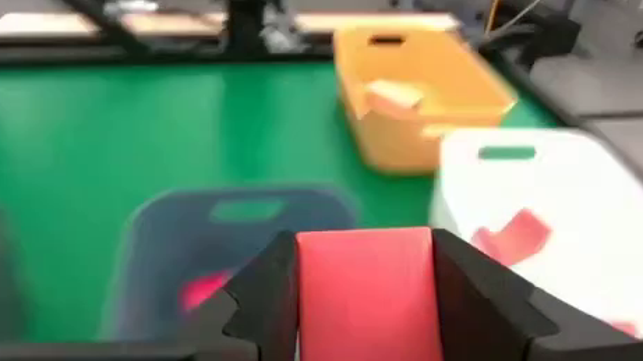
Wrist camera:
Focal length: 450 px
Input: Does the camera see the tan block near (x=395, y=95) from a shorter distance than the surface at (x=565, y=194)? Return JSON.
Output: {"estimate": false}
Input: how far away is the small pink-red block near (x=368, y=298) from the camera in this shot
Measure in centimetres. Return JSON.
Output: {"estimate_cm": 9.3}
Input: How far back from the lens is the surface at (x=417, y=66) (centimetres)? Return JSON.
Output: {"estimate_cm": 54.2}
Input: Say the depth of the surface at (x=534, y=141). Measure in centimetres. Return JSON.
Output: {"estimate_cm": 38.5}
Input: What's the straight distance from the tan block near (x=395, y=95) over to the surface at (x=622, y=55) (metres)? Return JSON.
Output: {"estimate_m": 2.940}
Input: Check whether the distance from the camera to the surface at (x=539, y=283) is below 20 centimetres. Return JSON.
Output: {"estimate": false}
